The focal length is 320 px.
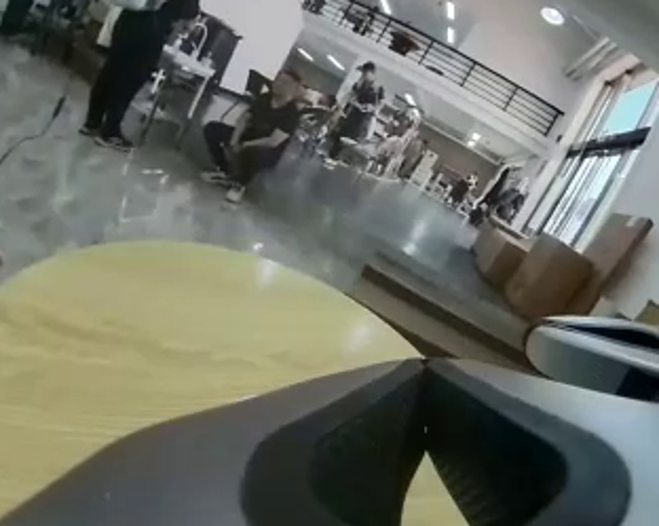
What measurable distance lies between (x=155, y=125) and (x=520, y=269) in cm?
352.5

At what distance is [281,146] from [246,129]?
30.6cm

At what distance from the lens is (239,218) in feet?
7.426

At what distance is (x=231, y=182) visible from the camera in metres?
2.470

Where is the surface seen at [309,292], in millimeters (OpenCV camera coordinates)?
(-32, 47, 529)

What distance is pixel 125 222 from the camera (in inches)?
63.23

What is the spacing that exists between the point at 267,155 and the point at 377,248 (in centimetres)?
108.6

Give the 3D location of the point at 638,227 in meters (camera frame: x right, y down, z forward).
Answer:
(2.183, -0.172, 1.588)

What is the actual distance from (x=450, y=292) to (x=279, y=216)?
4.696 feet

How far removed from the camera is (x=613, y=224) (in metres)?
1.916

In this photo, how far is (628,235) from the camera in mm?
1669

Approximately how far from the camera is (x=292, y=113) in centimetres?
233.4

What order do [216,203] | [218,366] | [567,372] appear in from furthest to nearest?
[216,203], [218,366], [567,372]

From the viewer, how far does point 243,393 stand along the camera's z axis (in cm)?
32.9

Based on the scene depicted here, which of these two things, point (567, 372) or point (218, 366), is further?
point (218, 366)

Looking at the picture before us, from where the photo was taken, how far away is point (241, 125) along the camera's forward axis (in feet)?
7.809

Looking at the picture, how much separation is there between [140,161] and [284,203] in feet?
3.620

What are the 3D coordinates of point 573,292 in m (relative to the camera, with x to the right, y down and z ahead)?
(1.817, 0.300, 1.982)

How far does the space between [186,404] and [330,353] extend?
0.192 metres

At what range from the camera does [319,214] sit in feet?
8.043

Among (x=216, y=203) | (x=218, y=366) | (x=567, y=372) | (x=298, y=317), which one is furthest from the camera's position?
(x=216, y=203)

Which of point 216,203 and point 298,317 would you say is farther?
point 216,203
